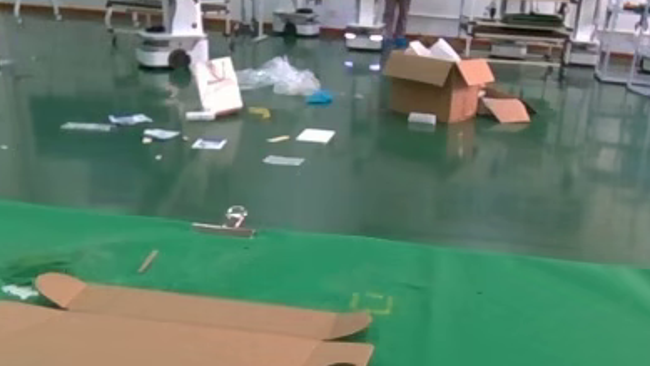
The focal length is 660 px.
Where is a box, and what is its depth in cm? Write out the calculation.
Position in the image: (428, 84)
Edge pixels: (390, 84), (478, 92)
Apparent size = √((478 - 390)² + (92 - 84)²) = 88 px
True size ≈ 56.4 cm
Depth = focal length × true size / apparent size = 660 × 56.4 / 88 = 423.0 cm
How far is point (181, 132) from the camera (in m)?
3.547
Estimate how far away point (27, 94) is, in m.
3.942
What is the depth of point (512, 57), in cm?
550.2
